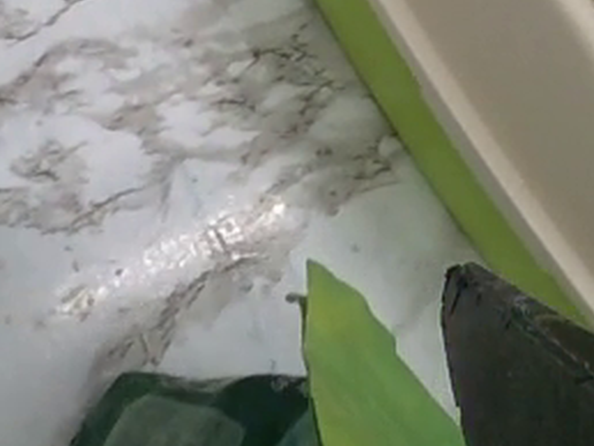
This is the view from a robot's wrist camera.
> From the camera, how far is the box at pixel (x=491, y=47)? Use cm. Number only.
37.7
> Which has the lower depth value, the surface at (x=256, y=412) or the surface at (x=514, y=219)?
surface at (x=256, y=412)
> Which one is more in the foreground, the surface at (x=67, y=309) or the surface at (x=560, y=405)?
surface at (x=560, y=405)
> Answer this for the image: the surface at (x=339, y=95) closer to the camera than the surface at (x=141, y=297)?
Nope.
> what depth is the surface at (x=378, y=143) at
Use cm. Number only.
47.3
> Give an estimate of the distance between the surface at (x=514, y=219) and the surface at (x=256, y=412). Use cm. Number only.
16.6
